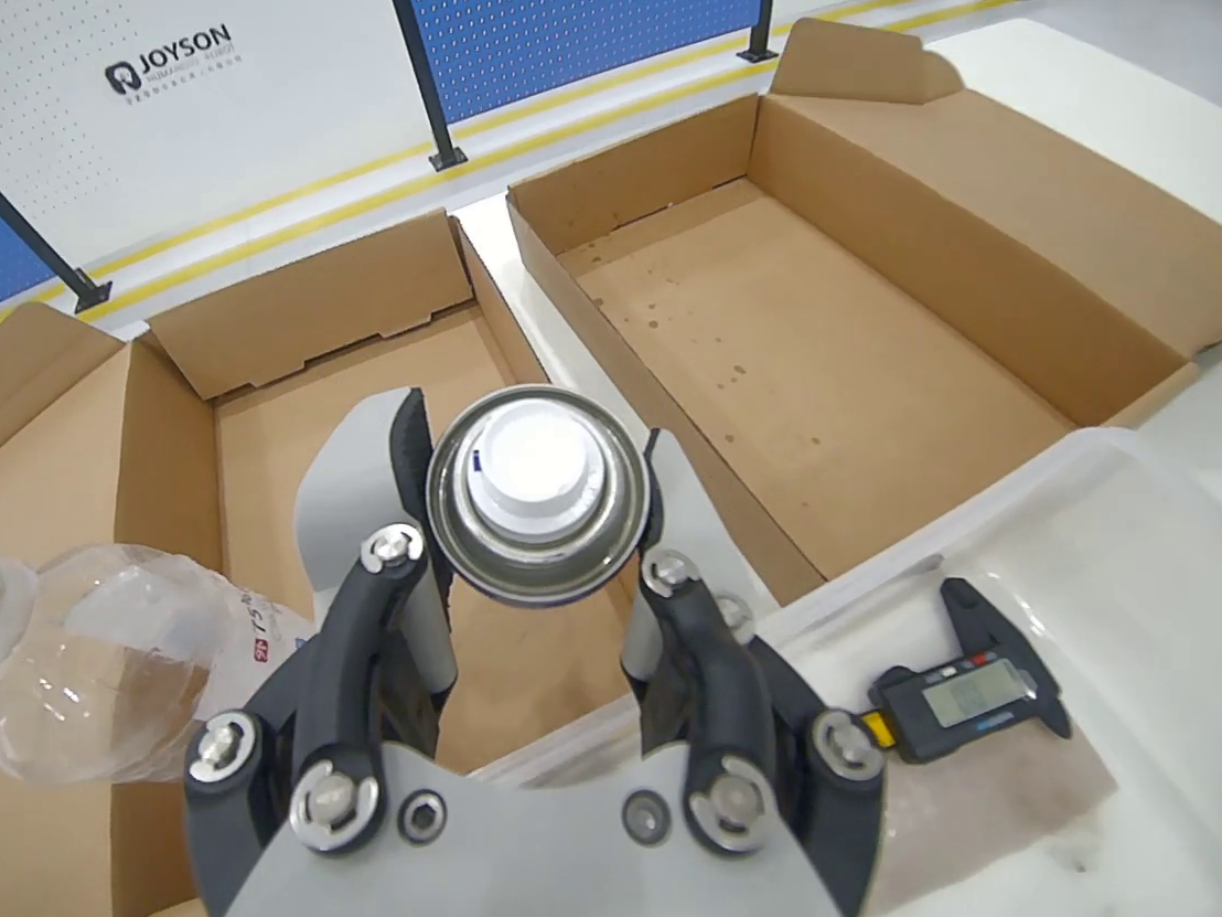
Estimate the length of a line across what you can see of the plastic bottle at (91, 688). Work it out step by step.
True size: about 6.3 cm
Edges: (85, 780), (101, 546)
Size in the image = sqrt((101 - 85)^2 + (780 - 546)^2) = 235 px
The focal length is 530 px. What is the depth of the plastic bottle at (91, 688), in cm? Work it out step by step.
Depth = focal length * true size / size in the image = 530 * 6.3 / 235 = 14.2 cm
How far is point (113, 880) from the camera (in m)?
0.166
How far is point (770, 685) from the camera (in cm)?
8.2
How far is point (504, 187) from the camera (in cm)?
194.6
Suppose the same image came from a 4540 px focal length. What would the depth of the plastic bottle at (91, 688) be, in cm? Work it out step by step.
Depth = focal length * true size / size in the image = 4540 * 6.3 / 235 = 121.7 cm
